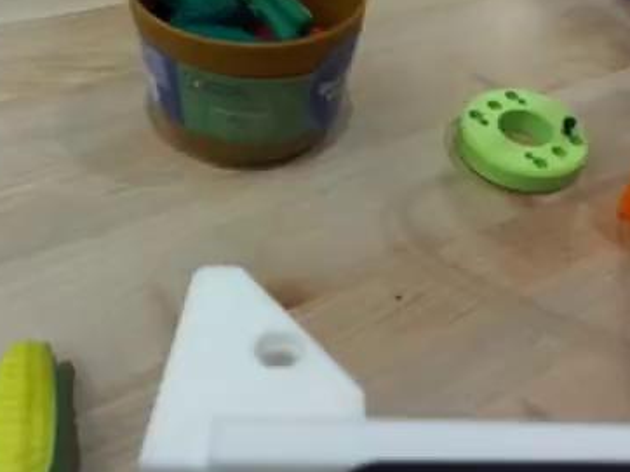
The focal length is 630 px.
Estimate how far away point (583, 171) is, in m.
0.439
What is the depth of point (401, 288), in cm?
35.2
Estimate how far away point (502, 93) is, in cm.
45.6
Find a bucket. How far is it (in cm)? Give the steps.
Pixel: (247, 96)
Opposite edges: (141, 46), (354, 46)
Apparent size = 354 − 141 = 213 px
True size ≈ 11.8 cm
Depth = focal length × true size ÷ apparent size = 630 × 11.8 ÷ 213 = 34.9 cm
